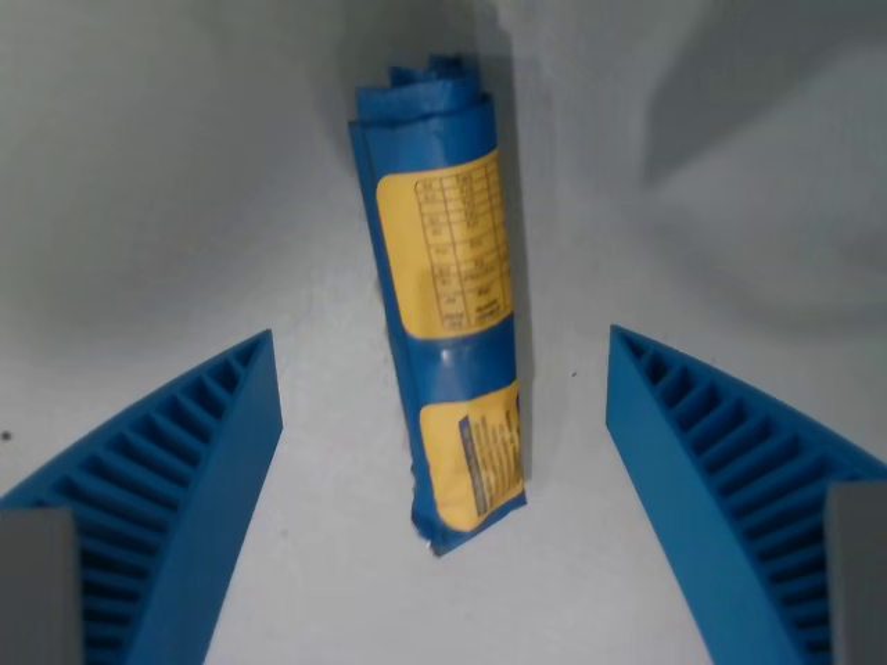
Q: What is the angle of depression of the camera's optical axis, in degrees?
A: Approx. 65 degrees
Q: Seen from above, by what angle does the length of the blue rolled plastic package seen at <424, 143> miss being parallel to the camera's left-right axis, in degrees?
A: Approx. 83 degrees
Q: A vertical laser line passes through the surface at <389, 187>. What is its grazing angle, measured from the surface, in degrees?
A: Approx. 56 degrees
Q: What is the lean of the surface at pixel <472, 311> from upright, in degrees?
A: Approx. 78 degrees
